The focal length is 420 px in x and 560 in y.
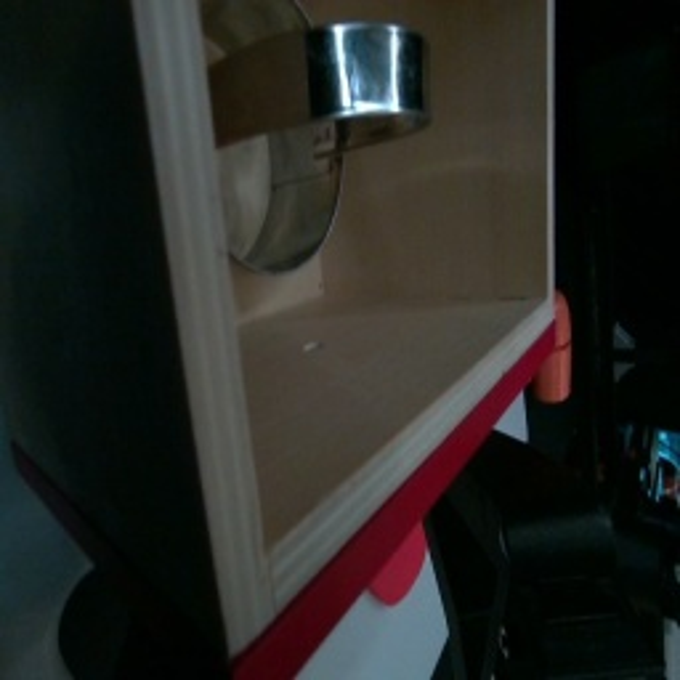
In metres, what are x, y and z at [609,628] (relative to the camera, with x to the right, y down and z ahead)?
(0.043, 0.034, 0.065)

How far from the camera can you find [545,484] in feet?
0.26

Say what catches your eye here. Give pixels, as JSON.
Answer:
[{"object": "cutter", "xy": [365, 67]}, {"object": "drawer", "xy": [402, 309]}]

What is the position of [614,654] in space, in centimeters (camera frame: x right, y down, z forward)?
(4.2, 3.6, 6.3)

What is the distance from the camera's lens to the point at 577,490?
0.08 m

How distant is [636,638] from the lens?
65 mm

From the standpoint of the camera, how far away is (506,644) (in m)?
0.07

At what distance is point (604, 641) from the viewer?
64 mm

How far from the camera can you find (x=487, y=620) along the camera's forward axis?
0.311 ft

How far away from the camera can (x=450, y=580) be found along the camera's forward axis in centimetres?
10.5

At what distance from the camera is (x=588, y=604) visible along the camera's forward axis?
0.224 ft
